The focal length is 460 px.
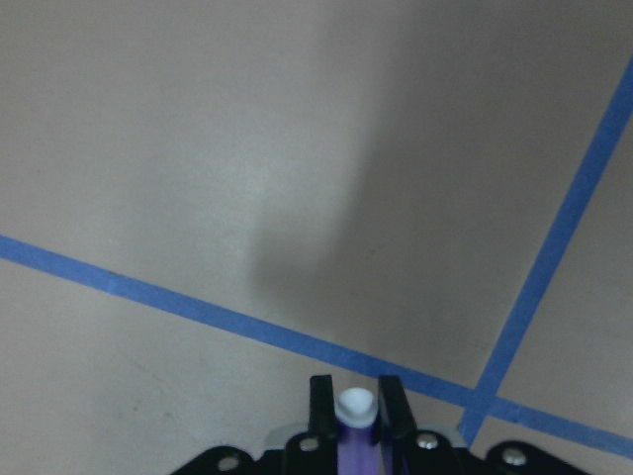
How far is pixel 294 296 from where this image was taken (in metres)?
0.197

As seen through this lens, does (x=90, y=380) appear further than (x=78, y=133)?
Yes

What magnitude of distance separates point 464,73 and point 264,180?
0.087 m

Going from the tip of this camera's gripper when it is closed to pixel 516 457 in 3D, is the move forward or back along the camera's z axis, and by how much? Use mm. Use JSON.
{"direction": "back", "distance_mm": 56}

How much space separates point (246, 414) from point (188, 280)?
0.069m

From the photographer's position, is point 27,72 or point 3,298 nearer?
point 27,72

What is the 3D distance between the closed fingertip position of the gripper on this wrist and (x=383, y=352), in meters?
0.046

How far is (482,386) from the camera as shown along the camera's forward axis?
0.206 meters

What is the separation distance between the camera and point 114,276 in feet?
0.641

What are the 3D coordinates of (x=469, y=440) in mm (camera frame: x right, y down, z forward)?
(70, 94, 213)

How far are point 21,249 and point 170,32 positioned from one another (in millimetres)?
110

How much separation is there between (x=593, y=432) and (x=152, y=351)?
8.08 inches

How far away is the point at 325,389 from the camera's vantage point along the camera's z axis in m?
0.143

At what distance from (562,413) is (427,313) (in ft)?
0.265

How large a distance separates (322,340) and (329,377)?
49mm

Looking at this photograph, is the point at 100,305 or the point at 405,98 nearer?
the point at 405,98

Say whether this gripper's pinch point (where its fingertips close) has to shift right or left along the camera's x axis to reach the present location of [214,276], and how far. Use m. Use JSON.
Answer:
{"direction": "left", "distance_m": 0.057}

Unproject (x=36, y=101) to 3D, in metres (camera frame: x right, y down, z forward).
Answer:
(-0.110, -0.054, 0.177)

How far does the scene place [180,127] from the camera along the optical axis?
18.0 cm

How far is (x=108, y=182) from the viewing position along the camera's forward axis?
18.5 cm

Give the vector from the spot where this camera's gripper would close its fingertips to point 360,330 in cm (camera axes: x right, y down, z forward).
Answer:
(0.6, -1.8, 4.0)

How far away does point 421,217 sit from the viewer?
0.615 ft

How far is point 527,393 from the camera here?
0.207 meters

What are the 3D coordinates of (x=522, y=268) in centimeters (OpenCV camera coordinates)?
(8.5, 1.2, 19.2)

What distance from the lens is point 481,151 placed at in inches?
7.10
